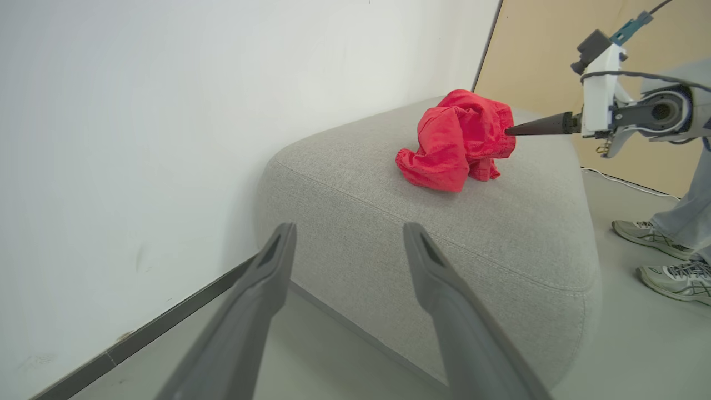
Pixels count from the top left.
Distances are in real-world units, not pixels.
1. how far the point at <440, 90> from the point at <382, 118>
about 0.648 metres
2. Depth estimate for the point at <440, 90>, please.
about 1.146 metres
3. camera to the point at <131, 356> distance pls
about 0.438 metres
4. Compute the depth of the point at <497, 256> in camera coordinates.
about 0.309 metres
5. Tell me the distance between the camera and the point at <382, 118>.
about 0.633 metres
6. Which of the two, the point at <463, 59> or the point at <542, 248>, is further from the camera?
the point at <463, 59>
7. How far is the point at <500, 136> from where the picture was taken?
about 0.358 metres
8. Roughly how far is the point at <497, 256> from the point at <463, 59> in the actual scene?
about 1.156 metres
